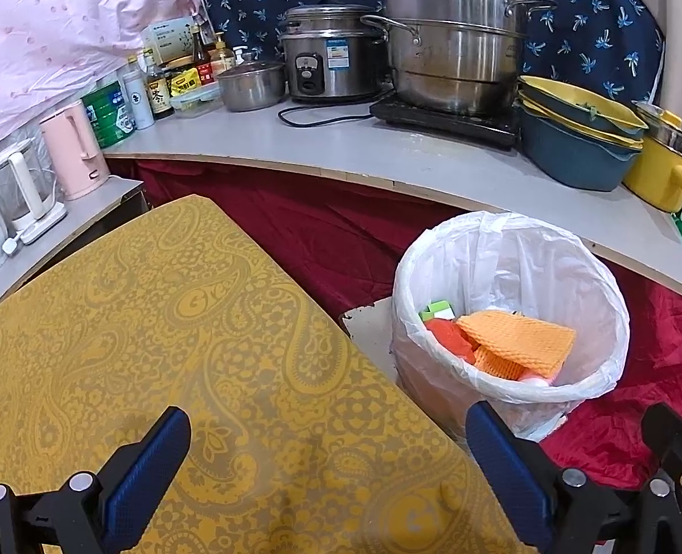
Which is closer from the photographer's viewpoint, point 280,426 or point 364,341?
point 280,426

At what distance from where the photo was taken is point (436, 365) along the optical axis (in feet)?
0.907

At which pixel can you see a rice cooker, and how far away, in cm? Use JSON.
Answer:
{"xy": [329, 60], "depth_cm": 69.4}

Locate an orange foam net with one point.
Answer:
(515, 336)

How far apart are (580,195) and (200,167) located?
719mm

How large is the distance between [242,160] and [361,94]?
15.20 inches

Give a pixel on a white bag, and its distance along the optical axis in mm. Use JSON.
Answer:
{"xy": [580, 271], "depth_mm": 349}

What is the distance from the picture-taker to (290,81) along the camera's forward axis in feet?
2.523

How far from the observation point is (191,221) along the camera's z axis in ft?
1.565

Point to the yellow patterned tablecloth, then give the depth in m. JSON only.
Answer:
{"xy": [124, 361], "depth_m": 0.293}

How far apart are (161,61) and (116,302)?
1.024 meters

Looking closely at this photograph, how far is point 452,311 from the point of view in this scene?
46.8 centimetres

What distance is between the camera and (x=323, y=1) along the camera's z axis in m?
0.706

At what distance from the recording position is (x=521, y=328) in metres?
0.358

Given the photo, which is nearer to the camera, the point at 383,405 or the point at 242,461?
the point at 242,461

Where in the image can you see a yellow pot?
(665, 174)

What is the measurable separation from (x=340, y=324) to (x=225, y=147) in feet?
1.324

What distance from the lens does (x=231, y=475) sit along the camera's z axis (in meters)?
0.215

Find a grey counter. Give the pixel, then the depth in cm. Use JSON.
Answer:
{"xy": [380, 156], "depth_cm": 52.7}

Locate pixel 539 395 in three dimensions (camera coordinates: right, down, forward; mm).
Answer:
(156, 89, 230)

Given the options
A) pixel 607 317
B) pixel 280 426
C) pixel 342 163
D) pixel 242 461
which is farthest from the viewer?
pixel 342 163

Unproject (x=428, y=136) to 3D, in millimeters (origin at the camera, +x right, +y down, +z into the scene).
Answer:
(161, -260, 597)

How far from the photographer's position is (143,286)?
377 mm
